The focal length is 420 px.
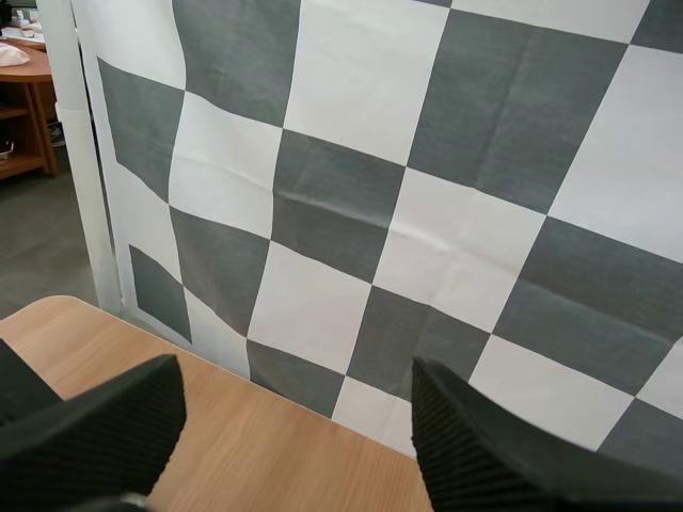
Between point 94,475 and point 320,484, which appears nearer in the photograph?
point 94,475

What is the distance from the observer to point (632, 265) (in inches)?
15.05

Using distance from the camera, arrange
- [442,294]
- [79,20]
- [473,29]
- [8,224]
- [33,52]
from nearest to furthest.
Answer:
[473,29] < [442,294] < [79,20] < [8,224] < [33,52]

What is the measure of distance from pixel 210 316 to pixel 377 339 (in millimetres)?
288

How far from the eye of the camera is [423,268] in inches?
19.17

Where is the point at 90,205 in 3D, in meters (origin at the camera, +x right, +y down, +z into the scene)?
(-0.441, -0.096, 0.714)

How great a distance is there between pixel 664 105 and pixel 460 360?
329 mm

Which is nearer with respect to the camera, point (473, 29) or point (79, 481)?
point (79, 481)

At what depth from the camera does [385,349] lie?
21.95 inches

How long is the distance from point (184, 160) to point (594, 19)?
1.605ft

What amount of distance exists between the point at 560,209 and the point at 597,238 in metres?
0.043

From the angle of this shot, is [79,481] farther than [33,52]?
No

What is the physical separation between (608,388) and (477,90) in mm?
341

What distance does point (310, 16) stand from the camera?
427 millimetres

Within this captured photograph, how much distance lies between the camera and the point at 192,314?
70.6 cm

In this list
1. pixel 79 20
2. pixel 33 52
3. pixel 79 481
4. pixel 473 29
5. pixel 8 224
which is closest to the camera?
pixel 79 481

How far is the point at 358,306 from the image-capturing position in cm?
54.7

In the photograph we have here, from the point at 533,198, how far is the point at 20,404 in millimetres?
459

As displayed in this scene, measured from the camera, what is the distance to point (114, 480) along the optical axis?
0.085 m

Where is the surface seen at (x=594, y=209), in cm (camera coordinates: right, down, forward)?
(23.3, -4.7, 38.1)

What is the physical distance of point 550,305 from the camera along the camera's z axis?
17.14 inches

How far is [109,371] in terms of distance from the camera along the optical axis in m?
0.586

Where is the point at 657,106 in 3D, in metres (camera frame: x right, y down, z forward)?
(0.257, -0.127, 0.336)
